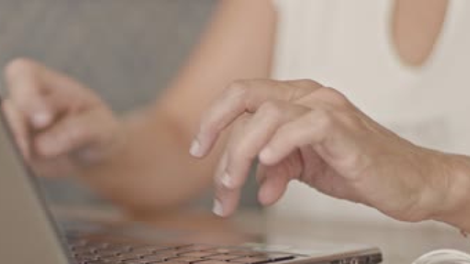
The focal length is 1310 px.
what is distance between the surface at <38, 224> and the laptop keyboard seen at <161, 257>
A: 6 cm
B: 18 cm
C: 11 cm
B: 18 cm
what is distance between the surface at <21, 261> and the surface at <375, 188>
A: 16 cm
B: 5 cm
C: 28 cm
D: 9 cm
C: 28 cm
Which of the laptop keyboard and the surface at <38, 224> is the camera farther from?
A: the laptop keyboard
B: the surface at <38, 224>
A: the laptop keyboard
From where this photo was taken, how far away is the surface at <21, 261>?
A: 21 cm
B: 32 cm
C: 76 cm
D: 50 cm
C: 76 cm
